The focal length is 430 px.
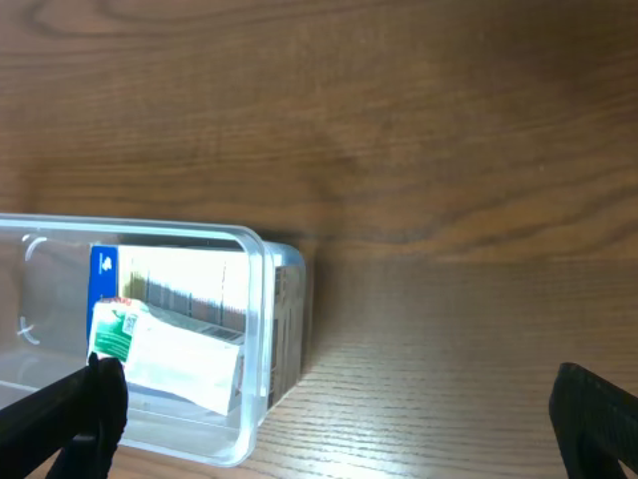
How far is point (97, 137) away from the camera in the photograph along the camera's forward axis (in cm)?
40.0

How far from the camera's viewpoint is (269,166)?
34.2cm

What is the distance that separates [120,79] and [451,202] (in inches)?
12.25

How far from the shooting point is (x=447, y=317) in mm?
292

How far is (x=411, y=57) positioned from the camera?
307 mm

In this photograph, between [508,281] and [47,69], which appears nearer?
[508,281]

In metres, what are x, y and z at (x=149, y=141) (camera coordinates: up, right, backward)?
(0.085, -0.147, -0.380)

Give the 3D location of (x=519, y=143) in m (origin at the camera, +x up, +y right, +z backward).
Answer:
(0.064, 0.133, -0.280)

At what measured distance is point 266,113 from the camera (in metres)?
0.344

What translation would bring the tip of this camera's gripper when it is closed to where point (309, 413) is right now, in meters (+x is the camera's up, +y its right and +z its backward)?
(-0.095, -0.011, -0.228)

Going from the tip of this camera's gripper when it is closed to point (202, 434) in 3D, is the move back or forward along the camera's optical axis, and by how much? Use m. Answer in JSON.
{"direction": "forward", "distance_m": 0.171}

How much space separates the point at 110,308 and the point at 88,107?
201 mm

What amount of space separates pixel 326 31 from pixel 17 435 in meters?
0.327

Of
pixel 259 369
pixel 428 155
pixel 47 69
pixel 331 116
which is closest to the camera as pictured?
pixel 259 369

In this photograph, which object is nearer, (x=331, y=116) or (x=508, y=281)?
(x=508, y=281)

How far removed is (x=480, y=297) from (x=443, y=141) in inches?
4.33

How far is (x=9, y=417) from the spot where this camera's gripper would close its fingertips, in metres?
0.059

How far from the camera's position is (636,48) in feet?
0.851

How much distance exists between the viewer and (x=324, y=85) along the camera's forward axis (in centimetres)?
32.8

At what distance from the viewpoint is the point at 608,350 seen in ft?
0.850

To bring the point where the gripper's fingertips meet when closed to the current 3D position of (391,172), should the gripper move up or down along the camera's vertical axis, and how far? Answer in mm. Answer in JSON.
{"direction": "up", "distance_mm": 83}

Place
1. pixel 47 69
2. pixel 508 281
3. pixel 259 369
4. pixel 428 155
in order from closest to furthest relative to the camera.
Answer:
pixel 259 369, pixel 508 281, pixel 428 155, pixel 47 69

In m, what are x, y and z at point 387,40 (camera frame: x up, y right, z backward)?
(0.146, 0.051, -0.313)

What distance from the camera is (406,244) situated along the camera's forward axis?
0.996ft

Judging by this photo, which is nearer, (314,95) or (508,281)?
(508,281)

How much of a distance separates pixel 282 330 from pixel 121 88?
271mm

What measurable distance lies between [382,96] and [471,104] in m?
0.063
